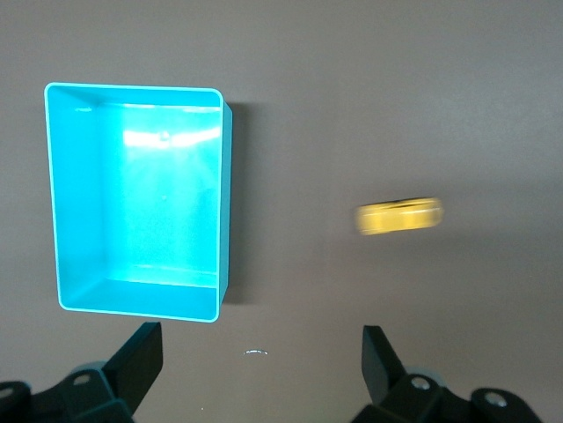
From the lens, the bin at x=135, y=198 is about 57 centimetres away.
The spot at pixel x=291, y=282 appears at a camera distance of 57 centimetres.
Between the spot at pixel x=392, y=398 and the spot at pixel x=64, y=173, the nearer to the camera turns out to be the spot at pixel x=392, y=398.
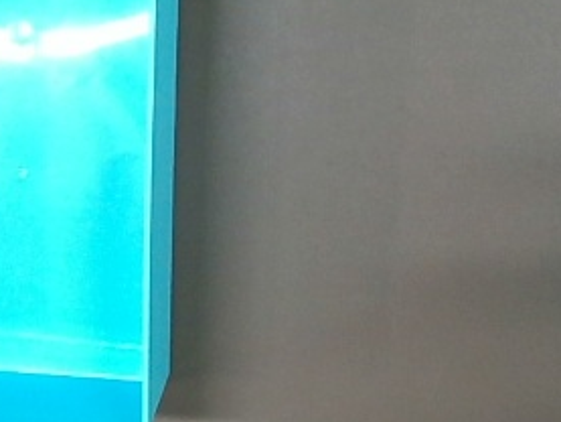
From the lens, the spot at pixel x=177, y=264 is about 57 centimetres away.
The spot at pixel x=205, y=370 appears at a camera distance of 58 centimetres.
